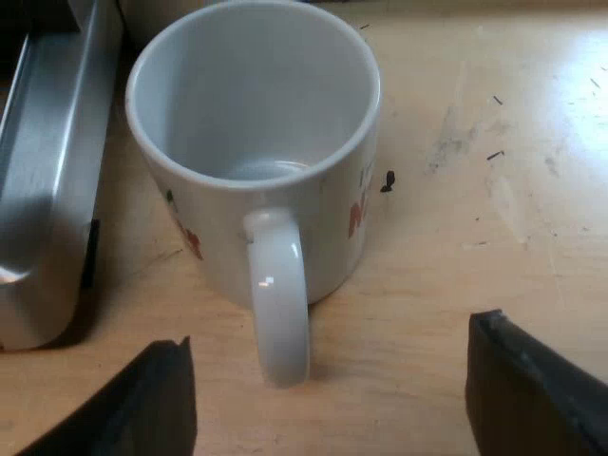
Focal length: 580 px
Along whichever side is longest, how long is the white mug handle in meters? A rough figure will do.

Somewhere around 0.06 m.

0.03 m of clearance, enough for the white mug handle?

Yes

